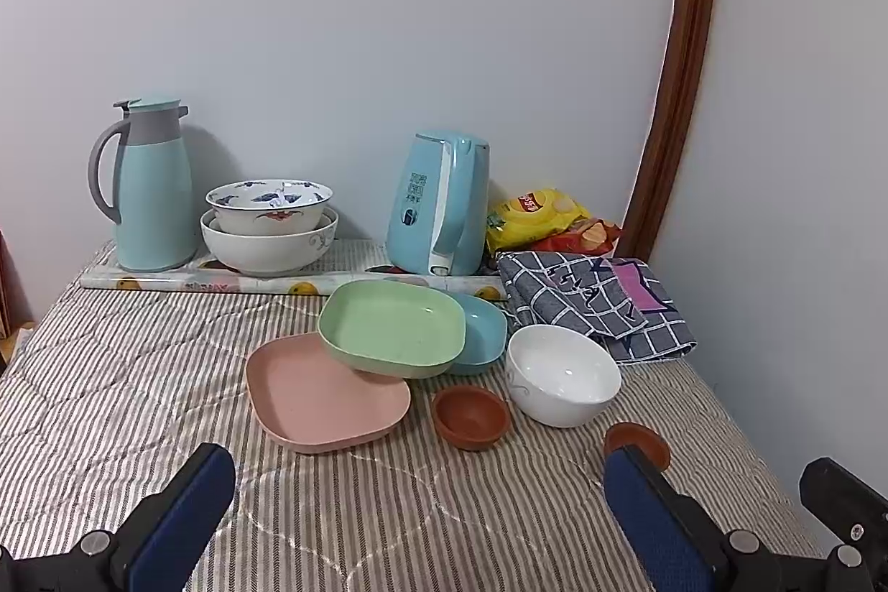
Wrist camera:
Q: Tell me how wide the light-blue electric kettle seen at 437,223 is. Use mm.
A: About 129 mm across.
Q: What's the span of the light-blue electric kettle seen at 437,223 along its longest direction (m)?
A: I'd say 0.196 m.
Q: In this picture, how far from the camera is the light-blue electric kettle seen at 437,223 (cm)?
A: The camera is 58.0 cm from the light-blue electric kettle seen at 437,223.
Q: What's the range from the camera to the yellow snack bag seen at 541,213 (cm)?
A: Roughly 67.6 cm.
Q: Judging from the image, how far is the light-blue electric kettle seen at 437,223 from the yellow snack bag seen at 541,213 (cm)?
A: They're about 20.1 cm apart.
